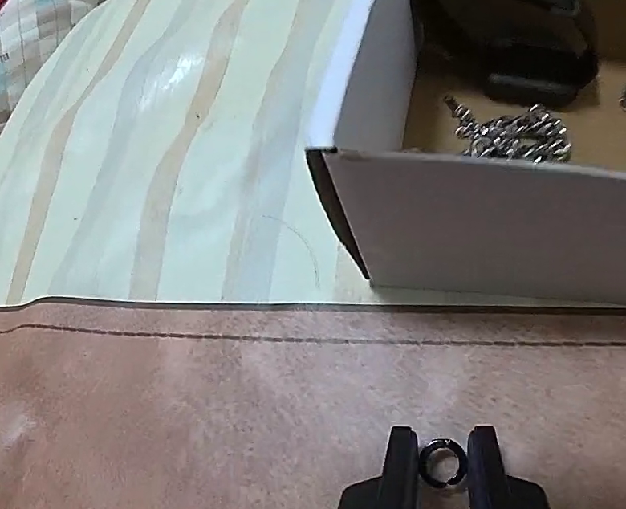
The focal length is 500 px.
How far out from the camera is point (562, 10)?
13.3 centimetres

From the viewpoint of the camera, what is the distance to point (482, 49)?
16.2cm

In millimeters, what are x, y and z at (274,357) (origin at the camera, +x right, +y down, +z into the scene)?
(-13, 32, 152)

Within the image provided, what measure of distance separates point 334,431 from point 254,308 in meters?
0.048

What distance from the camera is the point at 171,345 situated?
0.164m

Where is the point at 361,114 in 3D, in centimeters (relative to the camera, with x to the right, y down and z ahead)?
(1.0, -3.3, 11.3)

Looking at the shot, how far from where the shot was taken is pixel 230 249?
174 millimetres

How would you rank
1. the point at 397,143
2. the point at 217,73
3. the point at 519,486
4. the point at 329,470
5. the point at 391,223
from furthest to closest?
the point at 217,73 > the point at 397,143 > the point at 329,470 > the point at 391,223 > the point at 519,486

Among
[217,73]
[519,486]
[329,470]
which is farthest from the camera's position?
[217,73]

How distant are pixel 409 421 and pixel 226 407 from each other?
0.189ft

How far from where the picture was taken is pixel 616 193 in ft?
0.264

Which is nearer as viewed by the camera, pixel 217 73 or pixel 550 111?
pixel 550 111

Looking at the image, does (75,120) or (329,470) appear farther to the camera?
(75,120)

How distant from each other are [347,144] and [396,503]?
73 mm

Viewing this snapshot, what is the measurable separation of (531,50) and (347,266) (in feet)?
0.331

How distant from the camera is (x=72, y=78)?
25.9cm

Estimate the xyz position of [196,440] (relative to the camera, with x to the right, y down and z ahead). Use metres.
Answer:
(-0.040, 0.057, 0.147)

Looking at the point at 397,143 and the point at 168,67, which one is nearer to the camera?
the point at 397,143

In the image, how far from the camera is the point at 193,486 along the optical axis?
0.141 m

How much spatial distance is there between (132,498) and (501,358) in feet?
0.426

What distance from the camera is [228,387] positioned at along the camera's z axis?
0.152 m

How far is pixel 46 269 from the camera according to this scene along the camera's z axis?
19.6cm

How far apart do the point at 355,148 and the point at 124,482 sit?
130 millimetres
